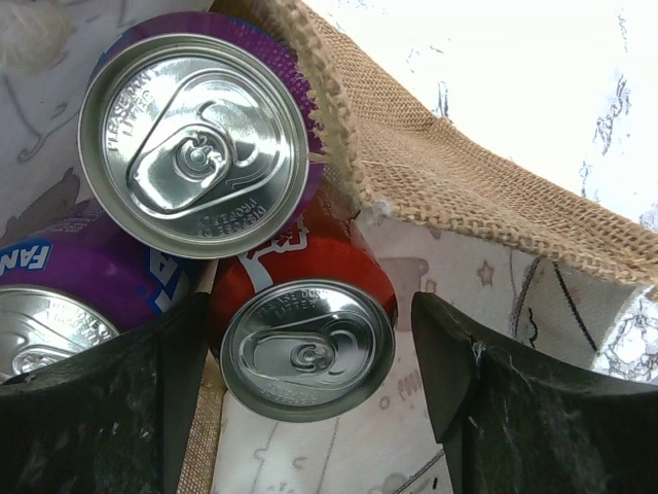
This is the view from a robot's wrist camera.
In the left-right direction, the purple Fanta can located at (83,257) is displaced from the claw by 6 cm to the left.
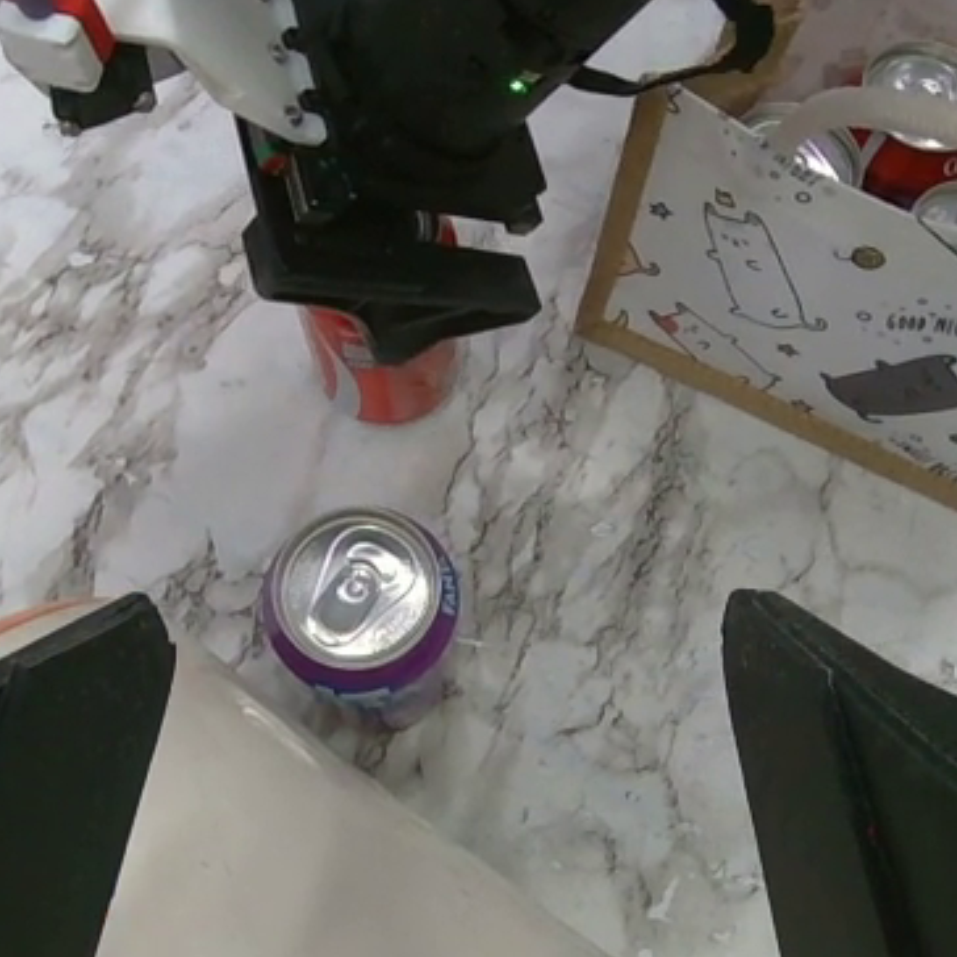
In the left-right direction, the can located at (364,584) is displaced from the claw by 3 cm to the left.
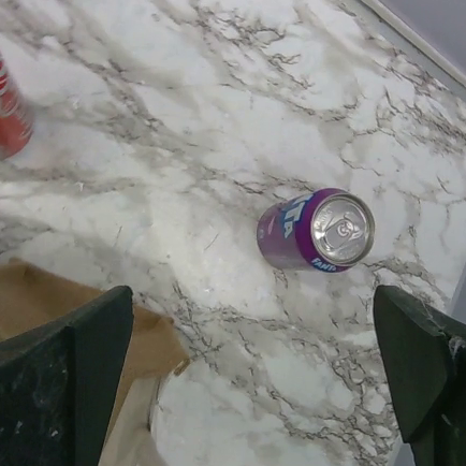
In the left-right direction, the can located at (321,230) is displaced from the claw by 4 cm to the right.
